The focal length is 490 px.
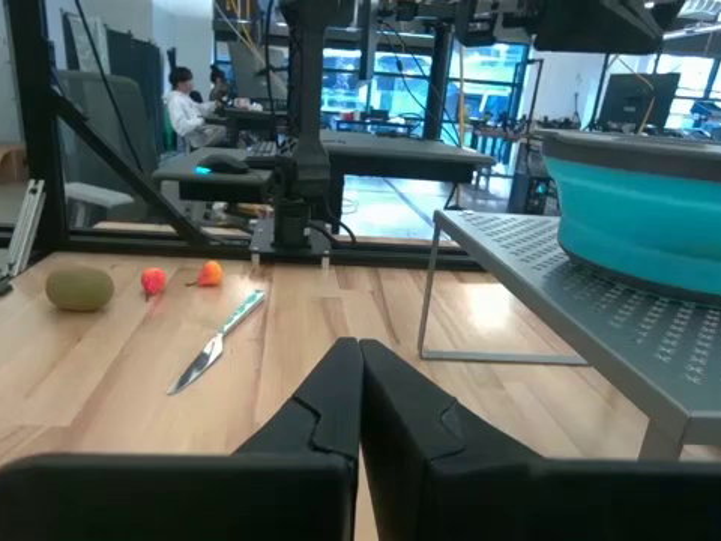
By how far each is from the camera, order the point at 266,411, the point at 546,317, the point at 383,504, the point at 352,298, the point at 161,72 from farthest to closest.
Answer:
the point at 161,72 > the point at 352,298 > the point at 266,411 > the point at 546,317 > the point at 383,504

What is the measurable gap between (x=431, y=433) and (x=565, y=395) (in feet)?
1.514

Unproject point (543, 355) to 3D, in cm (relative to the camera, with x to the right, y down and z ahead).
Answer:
(19.7, 9.2, 54.8)

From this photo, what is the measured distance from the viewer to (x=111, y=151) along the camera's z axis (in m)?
0.671

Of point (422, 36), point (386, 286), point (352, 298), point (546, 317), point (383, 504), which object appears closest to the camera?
point (383, 504)

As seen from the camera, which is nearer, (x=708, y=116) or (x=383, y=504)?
(x=383, y=504)

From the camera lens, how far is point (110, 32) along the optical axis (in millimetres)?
4606

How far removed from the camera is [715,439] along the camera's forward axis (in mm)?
178

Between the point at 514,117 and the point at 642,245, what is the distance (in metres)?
4.827

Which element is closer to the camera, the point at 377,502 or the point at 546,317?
the point at 377,502

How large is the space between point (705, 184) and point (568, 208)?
0.080m

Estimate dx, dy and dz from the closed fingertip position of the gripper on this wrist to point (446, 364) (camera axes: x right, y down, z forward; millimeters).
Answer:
(86, 77, 398)

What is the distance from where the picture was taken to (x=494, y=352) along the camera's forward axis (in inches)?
21.41

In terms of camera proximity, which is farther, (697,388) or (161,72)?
(161,72)

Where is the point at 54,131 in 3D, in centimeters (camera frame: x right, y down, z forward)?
(-42.9, -19.6, 64.8)

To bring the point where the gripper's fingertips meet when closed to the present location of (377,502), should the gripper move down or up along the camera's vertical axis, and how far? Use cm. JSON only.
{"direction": "down", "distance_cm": 2.0}

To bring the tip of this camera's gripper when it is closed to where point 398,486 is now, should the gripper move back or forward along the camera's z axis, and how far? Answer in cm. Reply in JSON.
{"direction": "back", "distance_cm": 3.9}

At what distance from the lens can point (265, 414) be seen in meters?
0.396

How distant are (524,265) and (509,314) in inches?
13.60

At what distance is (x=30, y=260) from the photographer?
2.134 ft

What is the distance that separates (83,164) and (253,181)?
3.032ft

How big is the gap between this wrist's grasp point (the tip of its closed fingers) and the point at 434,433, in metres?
0.046

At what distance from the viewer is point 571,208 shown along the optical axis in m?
0.305

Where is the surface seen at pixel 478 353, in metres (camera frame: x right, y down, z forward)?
(0.124, 0.089, 0.532)

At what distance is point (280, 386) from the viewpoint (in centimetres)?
43.4

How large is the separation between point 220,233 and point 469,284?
1.381 feet

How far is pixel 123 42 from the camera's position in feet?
15.409
